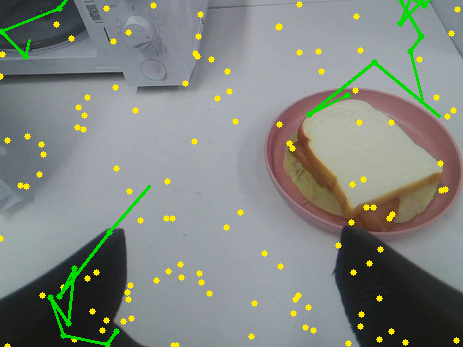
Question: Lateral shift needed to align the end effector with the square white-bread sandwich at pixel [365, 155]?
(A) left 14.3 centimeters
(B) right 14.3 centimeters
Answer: B

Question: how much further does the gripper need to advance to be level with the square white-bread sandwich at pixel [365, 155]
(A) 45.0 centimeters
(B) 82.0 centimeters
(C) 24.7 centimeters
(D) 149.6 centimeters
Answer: C

